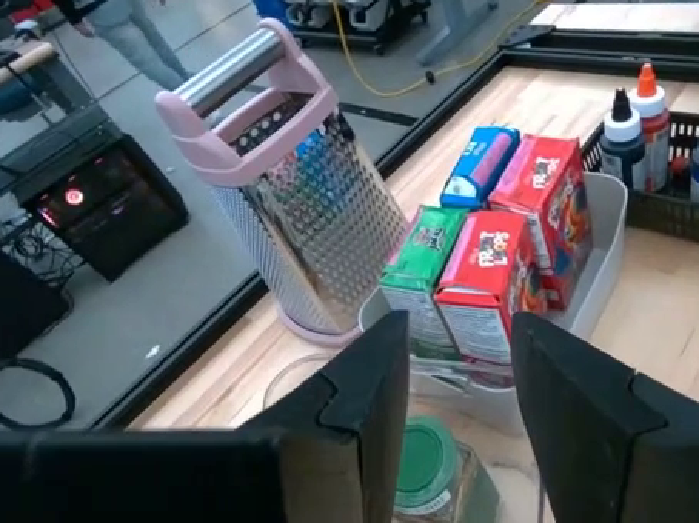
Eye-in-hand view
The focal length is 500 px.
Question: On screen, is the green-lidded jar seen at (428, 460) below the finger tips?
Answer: yes

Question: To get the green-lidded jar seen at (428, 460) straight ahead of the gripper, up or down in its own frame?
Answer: down

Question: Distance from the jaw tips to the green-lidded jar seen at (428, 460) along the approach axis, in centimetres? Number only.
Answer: 9.6

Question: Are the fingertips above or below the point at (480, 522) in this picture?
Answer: above

